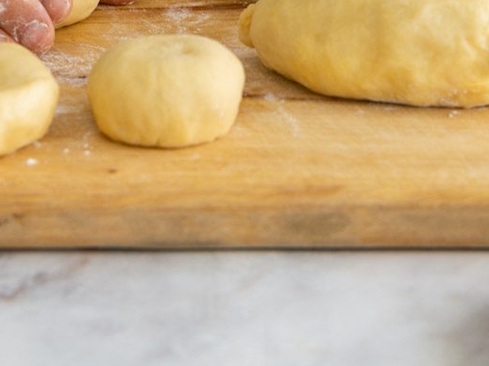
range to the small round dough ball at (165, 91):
29.0 inches
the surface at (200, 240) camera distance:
27.7 inches
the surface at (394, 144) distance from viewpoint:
29.4 inches
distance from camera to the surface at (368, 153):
29.2 inches
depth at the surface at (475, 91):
30.3 inches
